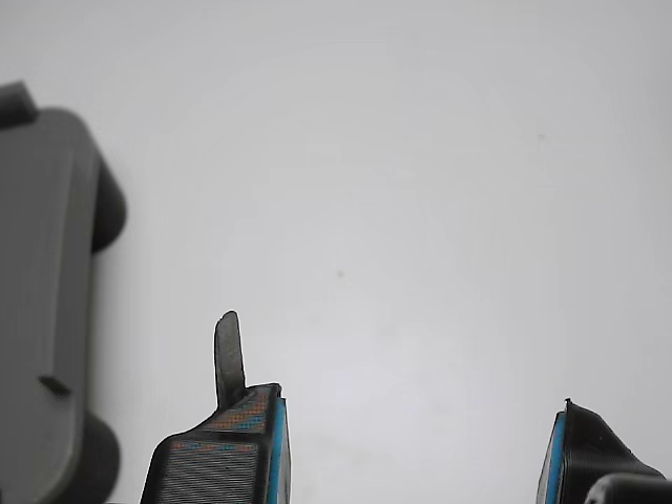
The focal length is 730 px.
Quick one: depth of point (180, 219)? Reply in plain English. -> Judging by eye, point (180, 219) is 32.4 cm from the camera.
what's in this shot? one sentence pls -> An open gripper's two dark fingers reach in from the bottom over a mostly bare, pale surface, with a grey rounded-corner object partly in view on the left.
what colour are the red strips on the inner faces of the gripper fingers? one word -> Blue
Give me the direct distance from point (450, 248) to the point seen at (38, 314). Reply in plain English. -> Point (450, 248) and the point seen at (38, 314) are 17.5 cm apart.
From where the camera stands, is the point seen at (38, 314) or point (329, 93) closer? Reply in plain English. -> Between point (329, 93) and the point seen at (38, 314), the nearer to the camera turns out to be the point seen at (38, 314).
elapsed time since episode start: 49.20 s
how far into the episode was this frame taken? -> 49.20 s in
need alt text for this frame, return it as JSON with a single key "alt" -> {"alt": "Wrist camera view of two dark gripper fingers over a plain pale surface, with a grey object at the left edge"}
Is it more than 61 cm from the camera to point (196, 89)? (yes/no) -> No
